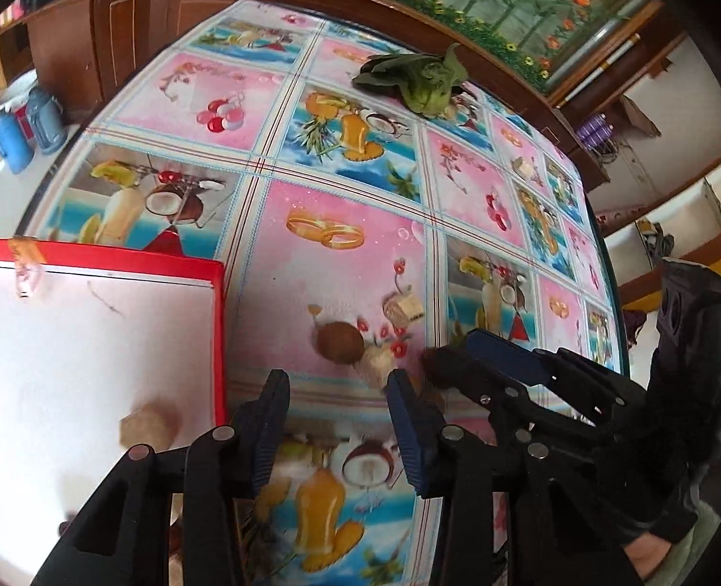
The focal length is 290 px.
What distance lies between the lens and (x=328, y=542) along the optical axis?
0.13 meters

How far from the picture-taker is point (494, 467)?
0.215 feet

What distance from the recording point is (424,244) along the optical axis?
226 mm

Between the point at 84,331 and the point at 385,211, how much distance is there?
0.22 m

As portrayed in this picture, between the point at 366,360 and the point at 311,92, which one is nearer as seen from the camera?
the point at 366,360

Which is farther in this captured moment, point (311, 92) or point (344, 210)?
point (311, 92)

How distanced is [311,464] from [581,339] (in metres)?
0.37

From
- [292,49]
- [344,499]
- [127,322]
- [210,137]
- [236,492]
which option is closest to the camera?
[236,492]

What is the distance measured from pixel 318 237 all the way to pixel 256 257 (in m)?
0.04

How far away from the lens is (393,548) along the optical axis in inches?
5.44

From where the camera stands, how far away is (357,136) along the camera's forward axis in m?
0.24

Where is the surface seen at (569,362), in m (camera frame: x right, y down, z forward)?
(0.131, 0.041, 0.146)

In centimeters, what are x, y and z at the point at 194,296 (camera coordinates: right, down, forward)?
(-8.8, 0.1, 13.9)

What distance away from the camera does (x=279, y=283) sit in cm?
16.8

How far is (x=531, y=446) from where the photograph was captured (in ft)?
0.23

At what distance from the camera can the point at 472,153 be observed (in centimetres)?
32.0

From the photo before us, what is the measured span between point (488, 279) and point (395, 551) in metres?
0.23

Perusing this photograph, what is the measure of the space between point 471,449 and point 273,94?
0.29m

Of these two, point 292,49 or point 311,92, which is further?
point 292,49

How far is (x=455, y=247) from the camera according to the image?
0.791 ft

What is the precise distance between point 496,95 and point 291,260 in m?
1.38

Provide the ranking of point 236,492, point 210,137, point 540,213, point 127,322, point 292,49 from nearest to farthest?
point 236,492, point 127,322, point 210,137, point 292,49, point 540,213

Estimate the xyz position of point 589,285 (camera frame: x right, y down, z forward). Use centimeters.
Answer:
(37.9, -1.6, 37.6)
